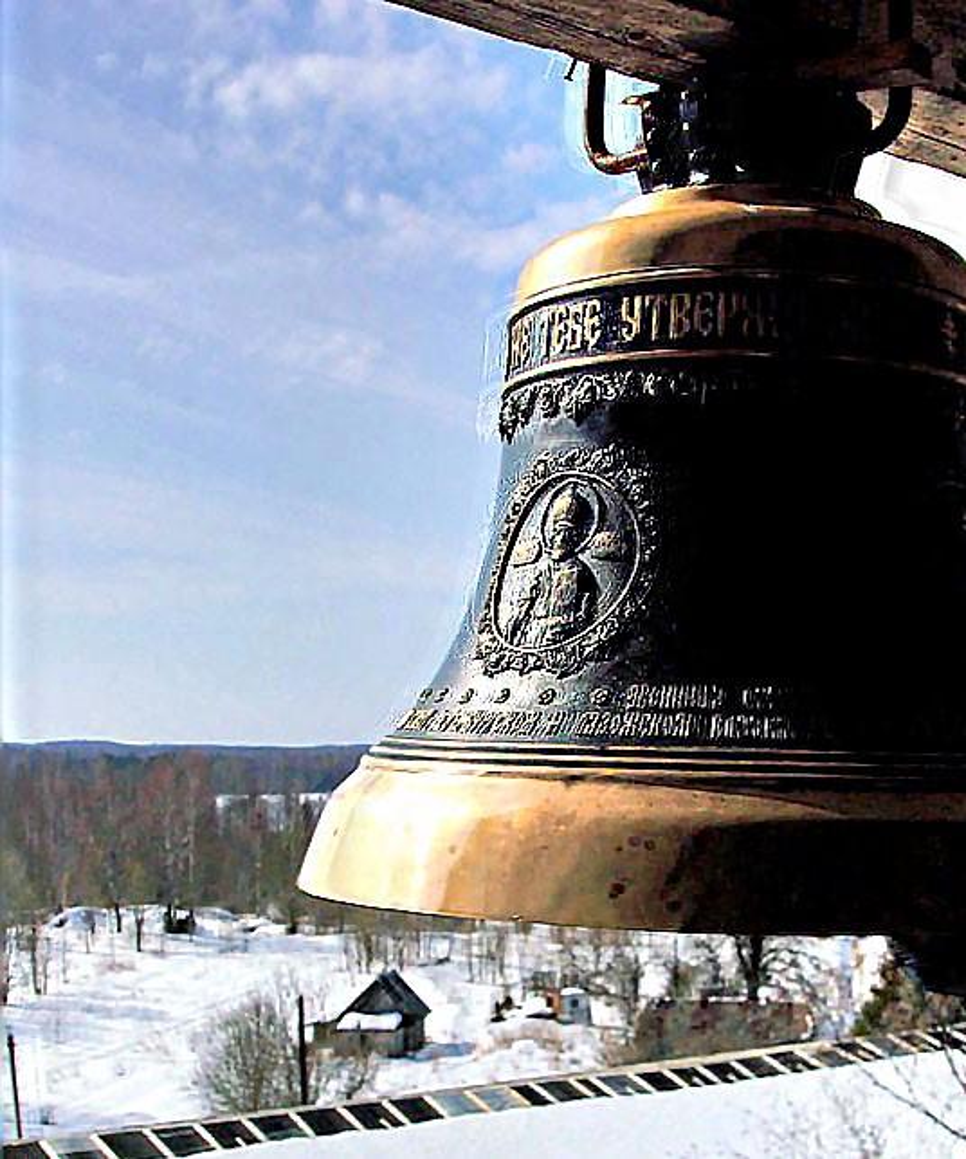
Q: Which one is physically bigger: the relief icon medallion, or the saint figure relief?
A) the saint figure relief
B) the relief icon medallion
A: B
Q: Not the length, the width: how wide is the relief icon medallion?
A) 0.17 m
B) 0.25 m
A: A
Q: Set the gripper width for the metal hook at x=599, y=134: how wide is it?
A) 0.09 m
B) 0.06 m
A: B
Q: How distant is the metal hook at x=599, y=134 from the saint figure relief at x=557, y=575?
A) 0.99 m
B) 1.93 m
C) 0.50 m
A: C
